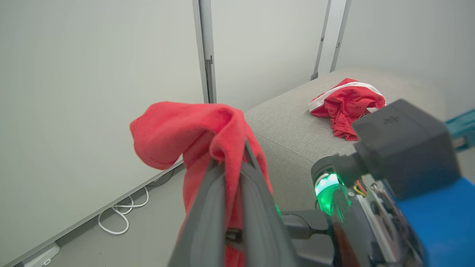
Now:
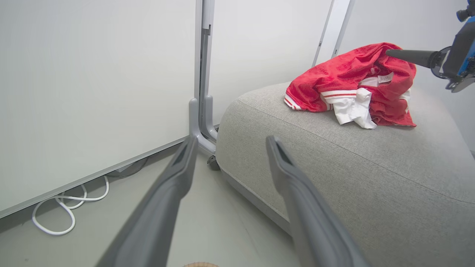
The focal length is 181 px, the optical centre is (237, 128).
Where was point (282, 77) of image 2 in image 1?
[286, 79]
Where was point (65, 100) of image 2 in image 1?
[112, 139]
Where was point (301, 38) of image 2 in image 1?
[301, 39]
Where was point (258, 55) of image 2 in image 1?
[258, 67]
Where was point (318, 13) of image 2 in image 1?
[316, 12]
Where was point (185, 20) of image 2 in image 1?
[190, 59]
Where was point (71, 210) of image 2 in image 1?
[124, 215]
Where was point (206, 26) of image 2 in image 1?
[208, 58]
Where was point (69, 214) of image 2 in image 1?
[124, 218]
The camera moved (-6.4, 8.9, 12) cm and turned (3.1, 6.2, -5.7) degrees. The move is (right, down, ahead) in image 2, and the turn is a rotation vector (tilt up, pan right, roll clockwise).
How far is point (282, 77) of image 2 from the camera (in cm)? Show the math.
Same point in image 1: (286, 79)
Lens distortion: small
With the camera's turn undone = (286, 79) rotated by (-3.1, -6.2, 5.7) degrees = (269, 94)
Shift in y = 94 - 77 = 17 px
Pixels from centre = 94 - 128 = -34 px
Depth = (focal length * move down - pixels from centre * move ahead) / shift = (181 * 8.9 - (-34) * 12) / 17 = (1610.9 - (-408)) / 17 = 2018.9 / 17 = 118.8 cm
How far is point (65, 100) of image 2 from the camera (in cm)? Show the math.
Same point in image 1: (112, 139)
Lens distortion: too large to triangulate
Estimated depth ~ 41.3 cm
